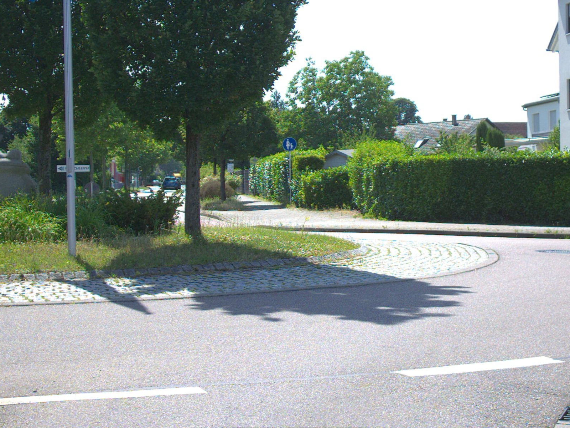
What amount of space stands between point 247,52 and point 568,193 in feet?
60.4

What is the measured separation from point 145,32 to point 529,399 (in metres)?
11.0

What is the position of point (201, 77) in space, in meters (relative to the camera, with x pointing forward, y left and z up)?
(18.07, 1.24, 2.01)

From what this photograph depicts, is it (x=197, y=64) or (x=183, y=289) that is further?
(x=197, y=64)

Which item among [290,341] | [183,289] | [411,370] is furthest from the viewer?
[183,289]

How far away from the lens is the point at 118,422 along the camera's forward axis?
771 centimetres

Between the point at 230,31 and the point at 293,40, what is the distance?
1.21m

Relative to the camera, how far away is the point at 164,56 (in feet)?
62.7

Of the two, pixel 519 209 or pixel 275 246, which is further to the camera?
pixel 519 209

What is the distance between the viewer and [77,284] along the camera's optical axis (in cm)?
1529

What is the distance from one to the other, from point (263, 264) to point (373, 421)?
31.3 ft

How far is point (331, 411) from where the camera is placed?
798 cm

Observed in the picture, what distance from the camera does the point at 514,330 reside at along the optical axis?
11.8m

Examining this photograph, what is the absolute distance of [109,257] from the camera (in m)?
17.2

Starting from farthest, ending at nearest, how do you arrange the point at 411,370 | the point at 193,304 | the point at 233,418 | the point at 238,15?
the point at 238,15 > the point at 193,304 > the point at 411,370 > the point at 233,418

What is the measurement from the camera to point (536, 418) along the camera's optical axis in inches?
316

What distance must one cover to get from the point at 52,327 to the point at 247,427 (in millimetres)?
4726

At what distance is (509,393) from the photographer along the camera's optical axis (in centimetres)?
883

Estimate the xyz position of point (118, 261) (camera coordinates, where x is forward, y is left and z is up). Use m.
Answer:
(16.71, 2.28, -0.64)

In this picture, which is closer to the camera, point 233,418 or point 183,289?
point 233,418

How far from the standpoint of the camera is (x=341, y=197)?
159 feet

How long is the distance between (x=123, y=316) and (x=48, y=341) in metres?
1.64

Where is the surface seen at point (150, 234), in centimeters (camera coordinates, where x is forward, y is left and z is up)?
(2037, 224, -34)
